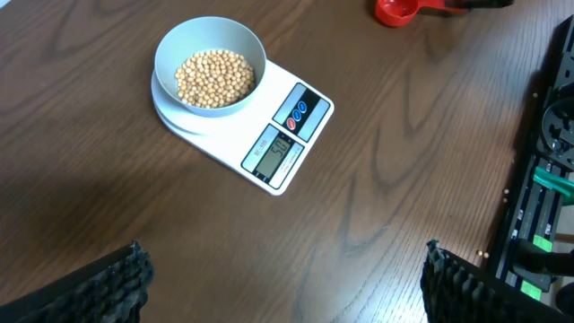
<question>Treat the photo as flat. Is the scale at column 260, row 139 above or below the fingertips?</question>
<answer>above</answer>
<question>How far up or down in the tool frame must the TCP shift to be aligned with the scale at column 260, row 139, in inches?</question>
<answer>2.5 in down</answer>
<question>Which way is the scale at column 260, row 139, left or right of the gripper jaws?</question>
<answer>left</answer>
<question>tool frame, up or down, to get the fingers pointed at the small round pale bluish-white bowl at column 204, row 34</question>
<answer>up</answer>
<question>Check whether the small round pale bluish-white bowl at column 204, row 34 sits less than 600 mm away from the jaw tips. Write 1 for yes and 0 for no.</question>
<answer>1</answer>
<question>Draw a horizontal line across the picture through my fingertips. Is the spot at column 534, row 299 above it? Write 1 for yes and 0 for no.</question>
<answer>0</answer>
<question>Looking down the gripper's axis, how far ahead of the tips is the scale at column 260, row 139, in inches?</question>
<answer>10.5 in</answer>
